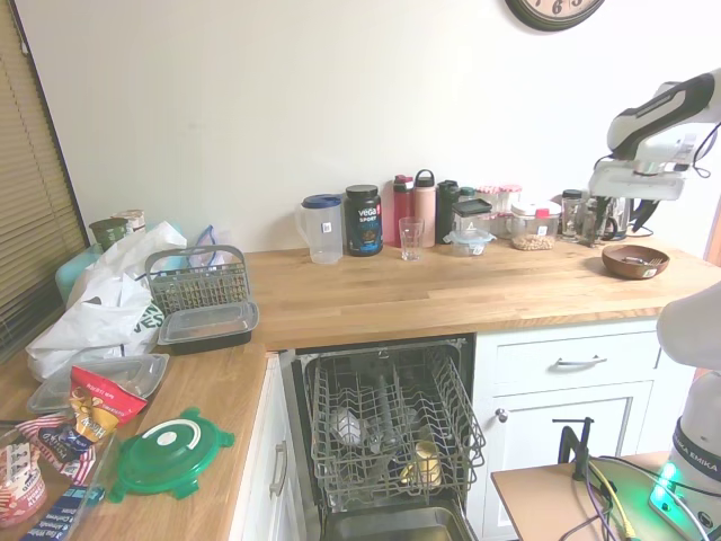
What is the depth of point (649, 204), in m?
1.056
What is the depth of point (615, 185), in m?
1.032
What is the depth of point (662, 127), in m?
0.772
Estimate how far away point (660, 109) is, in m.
0.765
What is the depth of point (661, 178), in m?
1.008
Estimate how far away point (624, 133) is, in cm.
85.7
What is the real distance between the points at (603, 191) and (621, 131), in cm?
20.8
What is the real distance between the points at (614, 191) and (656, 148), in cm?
19.4
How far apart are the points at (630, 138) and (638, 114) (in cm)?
4.3
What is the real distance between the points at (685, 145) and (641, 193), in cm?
20.3
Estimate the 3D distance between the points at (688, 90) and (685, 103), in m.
0.018
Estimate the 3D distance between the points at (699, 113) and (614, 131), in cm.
18.6
